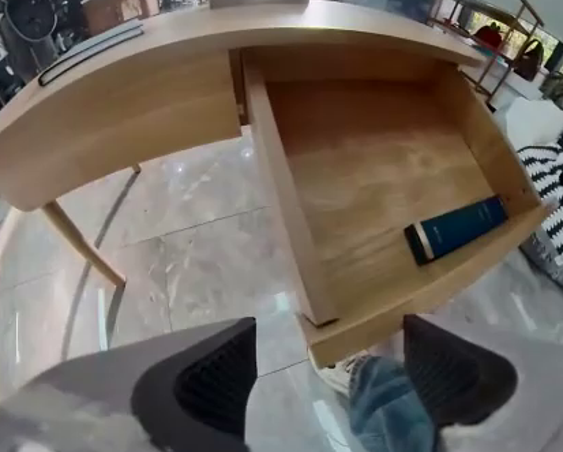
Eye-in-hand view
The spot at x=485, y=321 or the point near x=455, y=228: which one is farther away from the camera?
the spot at x=485, y=321
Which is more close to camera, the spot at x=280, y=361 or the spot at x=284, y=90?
the spot at x=284, y=90
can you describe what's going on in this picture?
a wooden desk stands on a shiny tiled floor with a drawer pulled open, and a dark blue box-like item lies inside it. two dark gripper fingers reach in from the bottom, and someone's shoe and jeans show beneath the drawer. there's some clutter in the background, including a shelf and a black and white patterned fabric.
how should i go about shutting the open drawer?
push evenly on its front panel so it slides straight in, keeping fingers clear of the edges.
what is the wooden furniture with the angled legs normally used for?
it's a desk, normally used for working or writing at.
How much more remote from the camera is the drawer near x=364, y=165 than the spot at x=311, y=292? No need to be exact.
10 cm
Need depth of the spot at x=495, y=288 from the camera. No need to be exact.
39 cm
